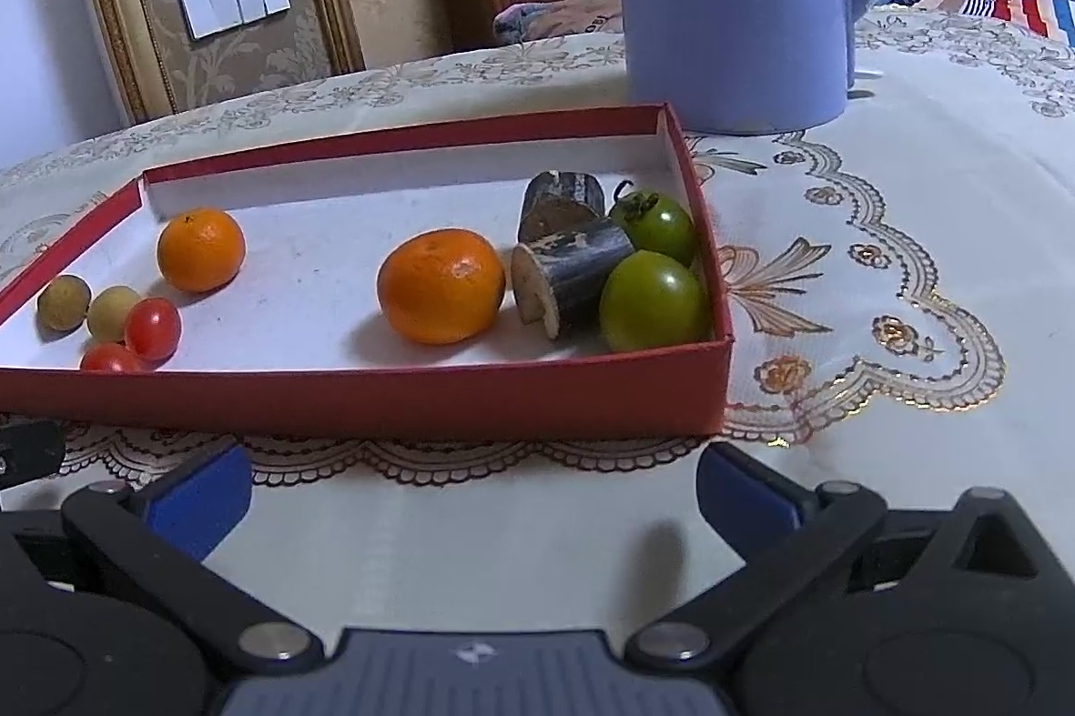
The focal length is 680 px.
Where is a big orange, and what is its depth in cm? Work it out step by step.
Location: (439, 289)
Endpoints: (380, 302), (504, 271)
Apparent size = √((504 - 380)² + (302 - 271)²) = 128 px
Real size ≈ 4.3 cm
Distance from the camera = focal length × real size / apparent size = 680 × 4.3 / 128 = 22.8 cm
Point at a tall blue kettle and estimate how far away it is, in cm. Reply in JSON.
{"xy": [743, 2], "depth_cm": 33.1}
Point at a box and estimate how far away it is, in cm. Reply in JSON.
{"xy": [288, 350], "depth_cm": 25.3}
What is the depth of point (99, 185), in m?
0.520
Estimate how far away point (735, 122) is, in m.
0.362
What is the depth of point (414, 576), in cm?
15.9
